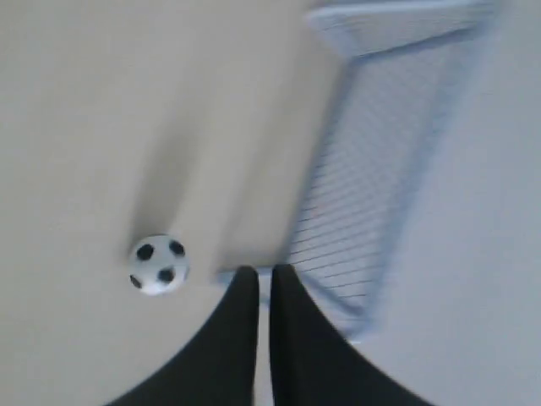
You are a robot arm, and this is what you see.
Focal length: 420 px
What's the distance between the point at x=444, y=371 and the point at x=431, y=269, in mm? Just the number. 75
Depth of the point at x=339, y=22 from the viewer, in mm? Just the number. 346
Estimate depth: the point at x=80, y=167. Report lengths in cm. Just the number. 21.7
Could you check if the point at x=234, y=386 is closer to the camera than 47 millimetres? no
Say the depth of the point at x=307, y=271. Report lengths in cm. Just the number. 33.2
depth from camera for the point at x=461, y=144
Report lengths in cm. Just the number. 32.8
